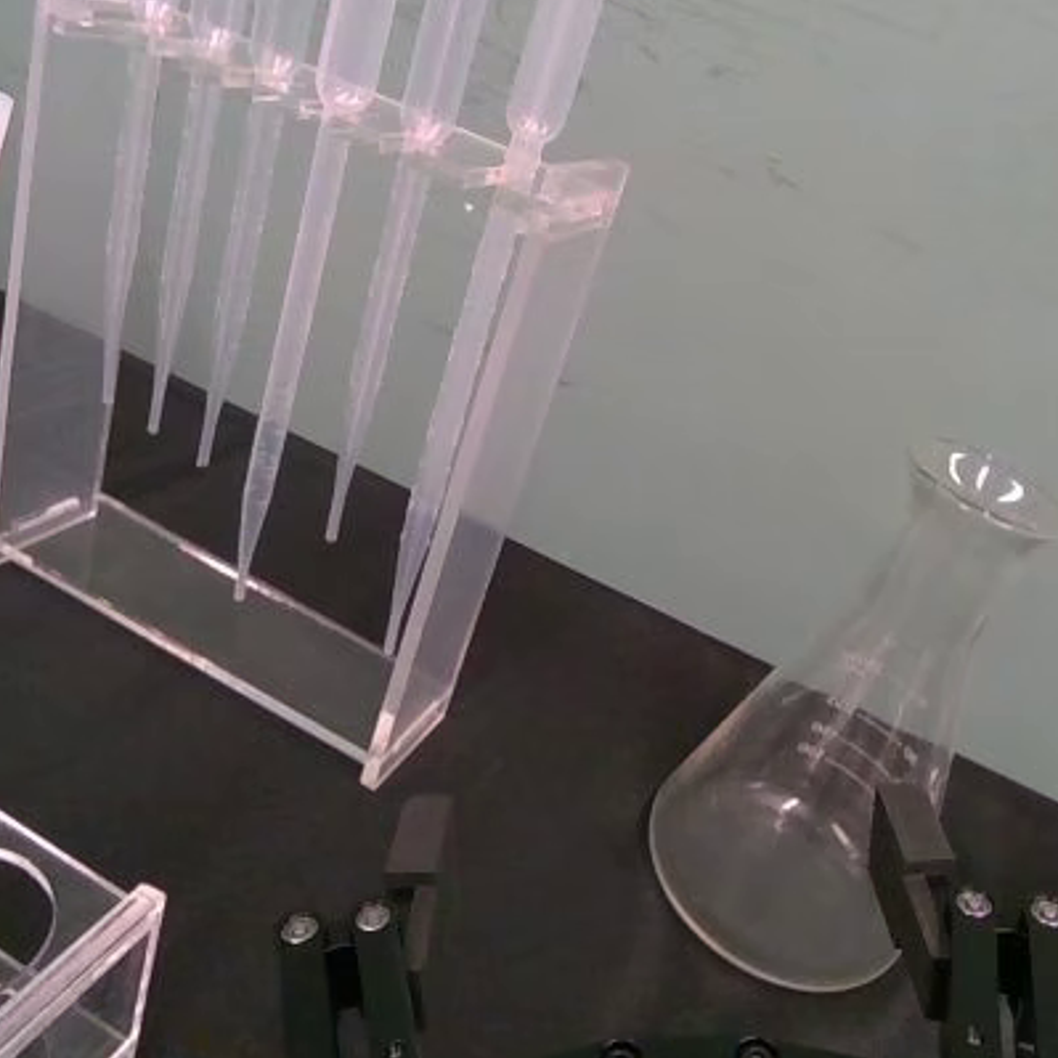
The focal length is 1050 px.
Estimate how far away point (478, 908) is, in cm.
28.2
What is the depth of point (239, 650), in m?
0.332
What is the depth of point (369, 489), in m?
0.456
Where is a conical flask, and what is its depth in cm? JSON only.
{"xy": [759, 823], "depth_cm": 27.9}
